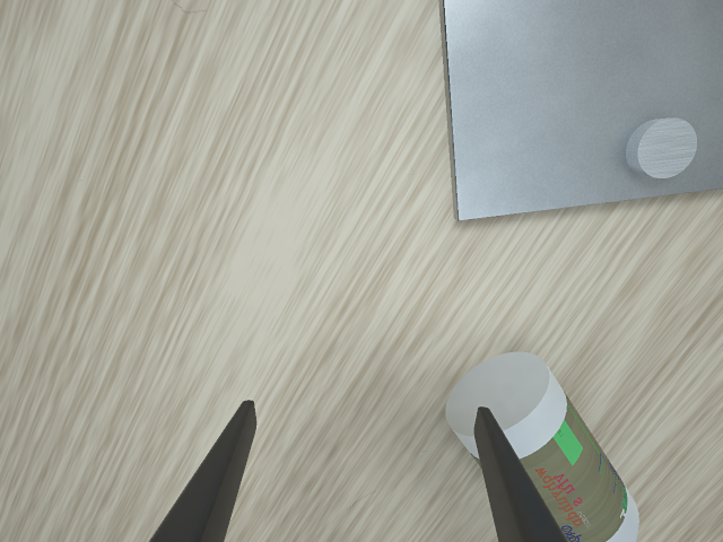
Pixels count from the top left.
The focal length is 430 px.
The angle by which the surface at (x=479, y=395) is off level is 90°.
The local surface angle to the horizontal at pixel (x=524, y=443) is 0°.
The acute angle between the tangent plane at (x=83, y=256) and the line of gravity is 90°.
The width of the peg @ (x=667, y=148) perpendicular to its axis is 2 centimeters.
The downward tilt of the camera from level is 74°.
